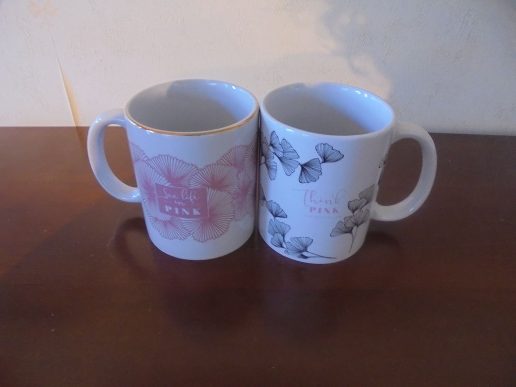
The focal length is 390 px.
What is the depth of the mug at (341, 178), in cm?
26.4
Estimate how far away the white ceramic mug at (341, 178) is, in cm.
26.4
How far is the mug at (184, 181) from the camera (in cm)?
26.7
